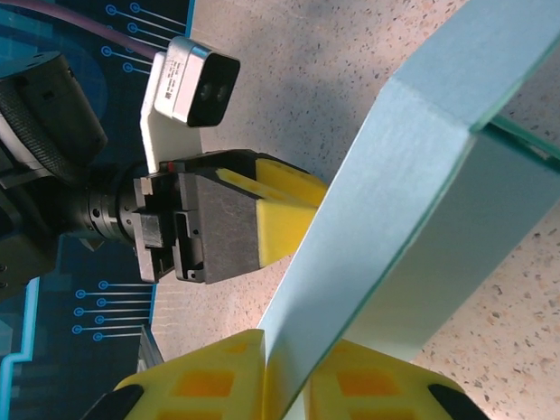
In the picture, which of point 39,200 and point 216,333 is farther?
point 216,333

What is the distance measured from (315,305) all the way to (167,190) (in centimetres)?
14.3

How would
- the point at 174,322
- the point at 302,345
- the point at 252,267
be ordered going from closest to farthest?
the point at 302,345 < the point at 252,267 < the point at 174,322

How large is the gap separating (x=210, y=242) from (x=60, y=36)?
25.37 inches

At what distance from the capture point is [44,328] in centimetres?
66.2

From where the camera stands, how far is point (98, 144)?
22.9cm

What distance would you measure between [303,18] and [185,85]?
17.3cm

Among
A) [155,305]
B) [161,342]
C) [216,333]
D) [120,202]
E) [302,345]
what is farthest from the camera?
[155,305]

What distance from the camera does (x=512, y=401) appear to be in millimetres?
139

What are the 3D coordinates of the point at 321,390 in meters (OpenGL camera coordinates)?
(0.007, -0.032, -0.062)

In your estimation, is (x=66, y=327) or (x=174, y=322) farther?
(x=66, y=327)

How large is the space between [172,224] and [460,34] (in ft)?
0.53

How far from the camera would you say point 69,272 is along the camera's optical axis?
673mm

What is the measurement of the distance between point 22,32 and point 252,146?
1.697 feet

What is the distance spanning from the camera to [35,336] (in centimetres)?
65.5

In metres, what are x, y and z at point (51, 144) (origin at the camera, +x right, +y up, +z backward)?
(-0.133, 0.038, -0.204)

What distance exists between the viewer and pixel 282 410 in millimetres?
74

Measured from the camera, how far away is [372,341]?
5.92 inches

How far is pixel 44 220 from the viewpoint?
23.8 cm

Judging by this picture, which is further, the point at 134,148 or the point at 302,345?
the point at 134,148

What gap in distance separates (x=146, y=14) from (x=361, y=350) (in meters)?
0.78

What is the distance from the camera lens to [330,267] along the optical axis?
7.7cm

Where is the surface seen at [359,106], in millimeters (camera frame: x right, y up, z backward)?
(52, 69, -235)
